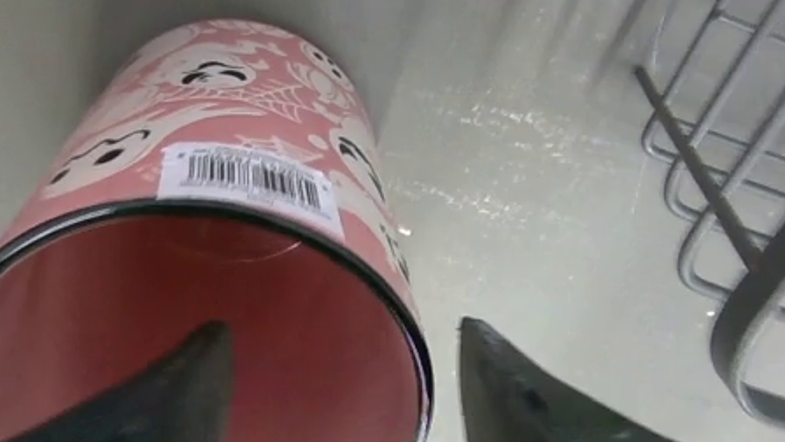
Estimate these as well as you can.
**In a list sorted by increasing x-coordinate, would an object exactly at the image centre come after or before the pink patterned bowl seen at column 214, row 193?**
after

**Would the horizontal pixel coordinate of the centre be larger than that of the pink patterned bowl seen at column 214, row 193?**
yes

